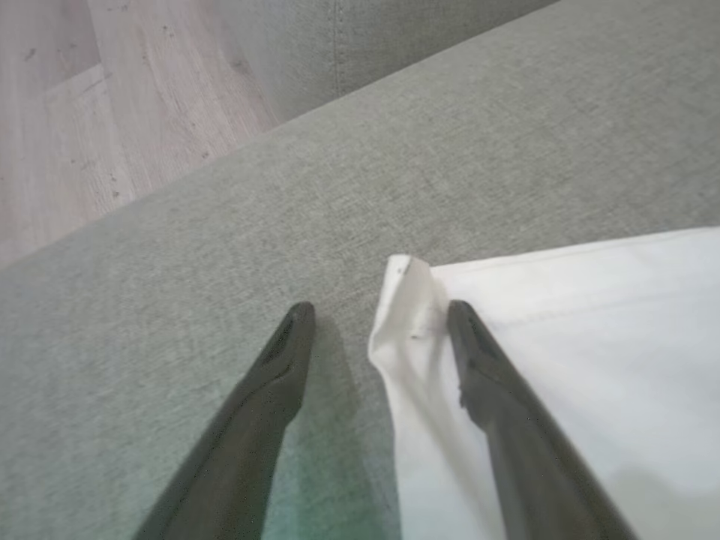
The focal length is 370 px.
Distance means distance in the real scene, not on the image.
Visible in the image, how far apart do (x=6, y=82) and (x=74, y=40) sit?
16.7cm

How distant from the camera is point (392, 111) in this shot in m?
0.151

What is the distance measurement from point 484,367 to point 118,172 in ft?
2.429

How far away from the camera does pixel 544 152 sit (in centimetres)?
11.6

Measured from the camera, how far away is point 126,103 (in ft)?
2.294

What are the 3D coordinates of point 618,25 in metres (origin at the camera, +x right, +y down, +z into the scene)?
(0.102, -0.097, 0.139)

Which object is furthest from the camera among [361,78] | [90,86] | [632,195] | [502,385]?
[90,86]

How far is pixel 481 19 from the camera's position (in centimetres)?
24.7

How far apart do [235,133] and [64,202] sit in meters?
0.315

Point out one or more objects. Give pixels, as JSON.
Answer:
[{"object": "white sleeve", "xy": [651, 337]}]

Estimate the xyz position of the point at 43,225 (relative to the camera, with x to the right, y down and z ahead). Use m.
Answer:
(-0.532, -0.075, 0.628)

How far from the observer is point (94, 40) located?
30.78 inches

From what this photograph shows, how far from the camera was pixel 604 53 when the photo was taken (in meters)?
0.133

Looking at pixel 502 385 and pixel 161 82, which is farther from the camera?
pixel 161 82

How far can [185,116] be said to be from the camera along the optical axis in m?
0.666

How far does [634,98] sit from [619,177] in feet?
0.119

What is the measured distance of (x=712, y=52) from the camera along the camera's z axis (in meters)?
0.122

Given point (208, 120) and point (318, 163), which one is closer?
point (318, 163)
